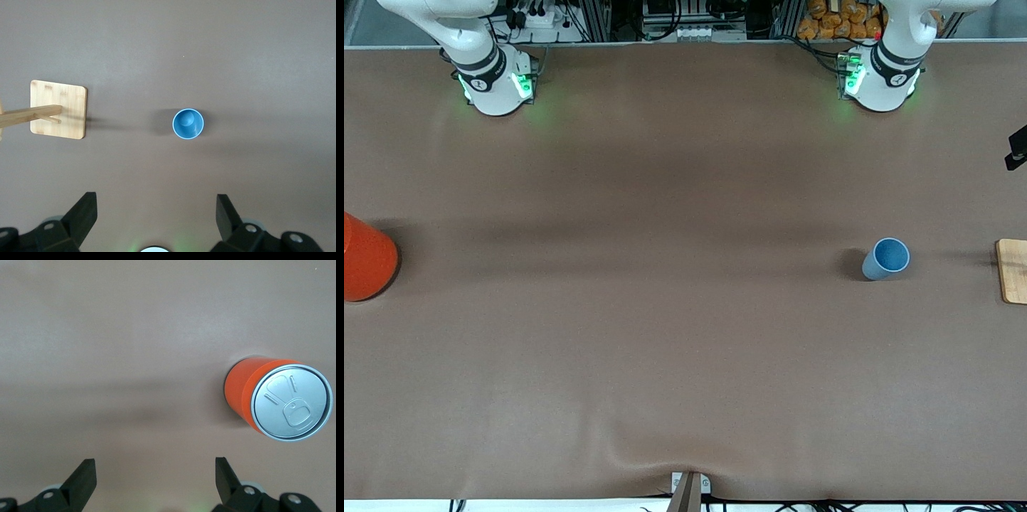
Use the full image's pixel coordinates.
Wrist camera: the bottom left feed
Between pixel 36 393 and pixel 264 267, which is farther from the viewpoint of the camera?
pixel 36 393

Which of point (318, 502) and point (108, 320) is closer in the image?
point (108, 320)

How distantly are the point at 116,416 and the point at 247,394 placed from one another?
40.9cm

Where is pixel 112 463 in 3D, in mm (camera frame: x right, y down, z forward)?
(-193, 258, 682)

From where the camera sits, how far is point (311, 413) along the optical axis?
417mm

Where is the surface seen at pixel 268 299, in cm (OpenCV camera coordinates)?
(28.1, -24.9, 57.2)

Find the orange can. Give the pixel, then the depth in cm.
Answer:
[278, 402], 41.6 cm

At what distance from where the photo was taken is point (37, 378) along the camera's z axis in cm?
63.9

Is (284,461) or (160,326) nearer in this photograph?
(160,326)

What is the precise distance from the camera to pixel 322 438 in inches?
25.06

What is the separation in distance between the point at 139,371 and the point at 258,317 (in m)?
0.38

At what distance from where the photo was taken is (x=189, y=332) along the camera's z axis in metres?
0.60

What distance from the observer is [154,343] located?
1.991 feet

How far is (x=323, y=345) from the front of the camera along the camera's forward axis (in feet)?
1.93

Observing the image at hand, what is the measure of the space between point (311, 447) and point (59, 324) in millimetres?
874

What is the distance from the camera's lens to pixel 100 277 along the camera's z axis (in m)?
0.58

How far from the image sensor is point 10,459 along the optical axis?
0.69 meters

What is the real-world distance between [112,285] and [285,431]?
58.4cm
